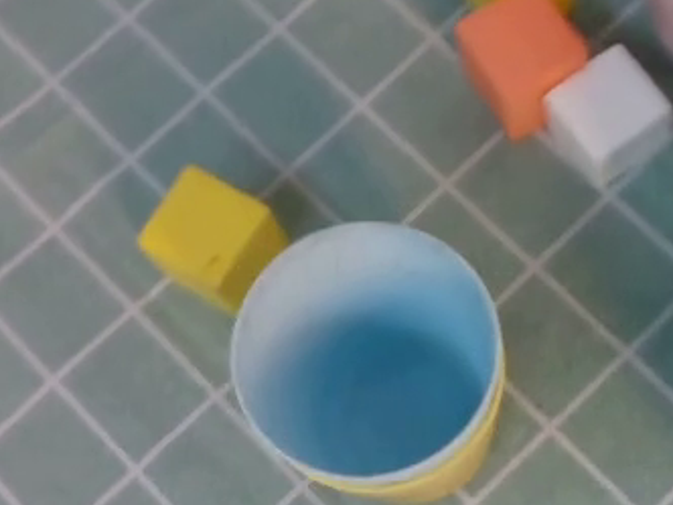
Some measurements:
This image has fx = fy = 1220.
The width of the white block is 43 mm.
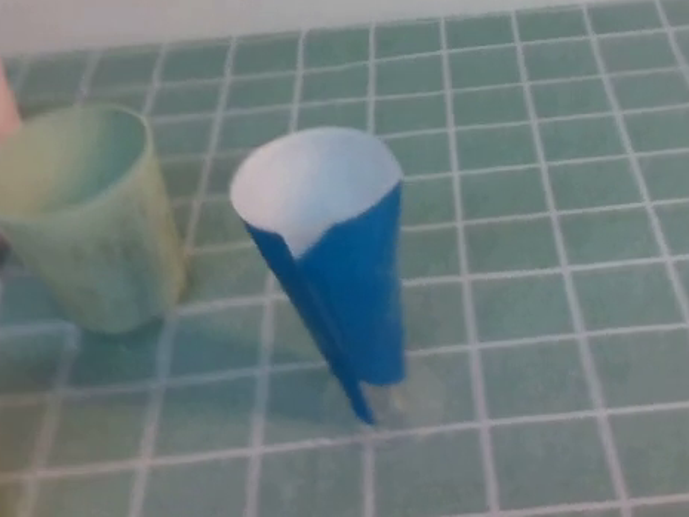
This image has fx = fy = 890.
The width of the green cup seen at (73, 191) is 71 mm.
